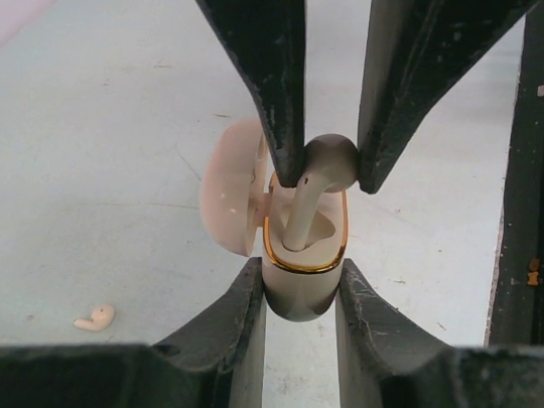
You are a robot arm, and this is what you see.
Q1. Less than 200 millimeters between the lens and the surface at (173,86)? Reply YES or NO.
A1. NO.

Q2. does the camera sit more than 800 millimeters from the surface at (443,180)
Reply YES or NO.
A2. NO.

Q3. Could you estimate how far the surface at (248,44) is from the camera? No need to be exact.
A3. 63 millimeters.

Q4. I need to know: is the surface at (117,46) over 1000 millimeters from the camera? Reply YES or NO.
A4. NO.

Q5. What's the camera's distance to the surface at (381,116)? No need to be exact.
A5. 77 millimeters.

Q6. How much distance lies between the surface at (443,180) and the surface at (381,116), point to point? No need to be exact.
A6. 271 millimeters.

